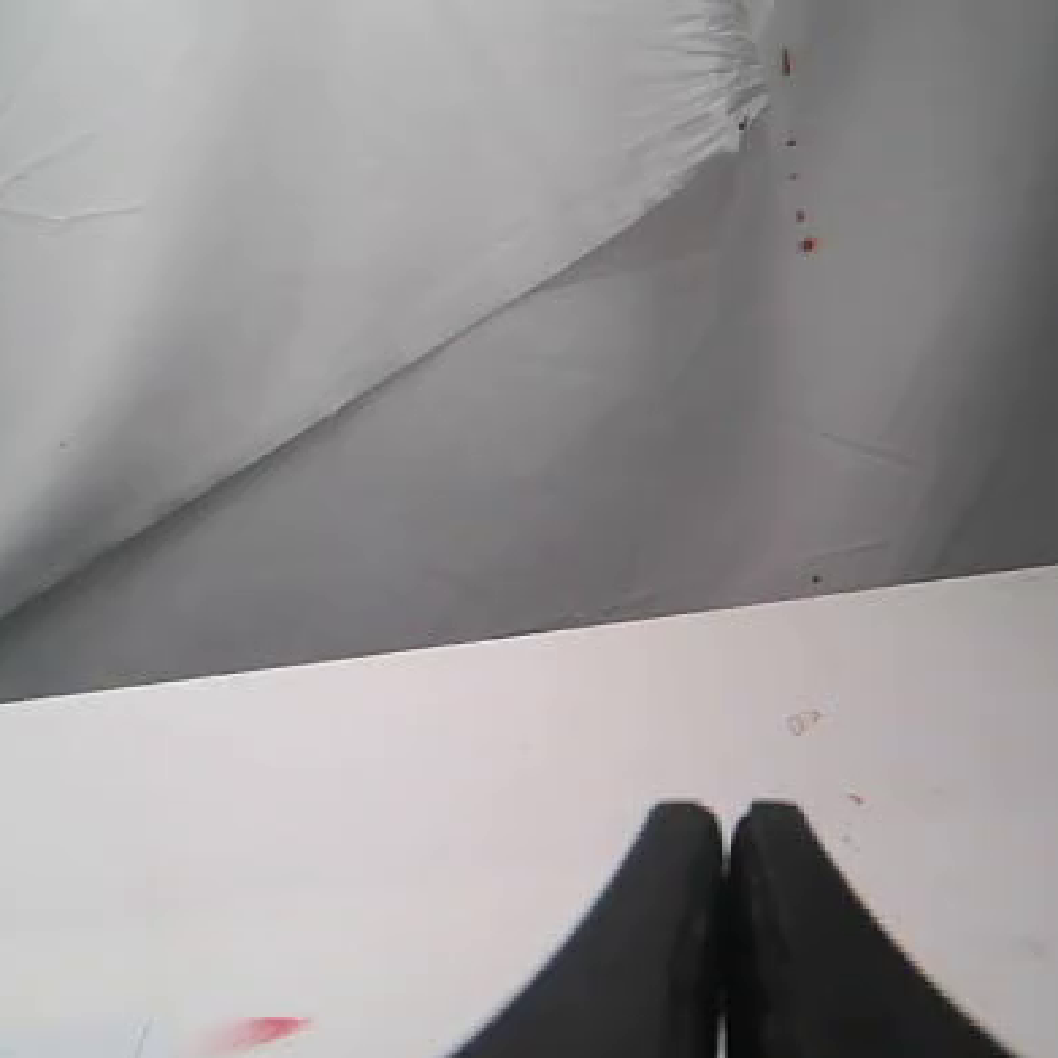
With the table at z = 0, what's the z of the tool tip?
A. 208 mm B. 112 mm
A.
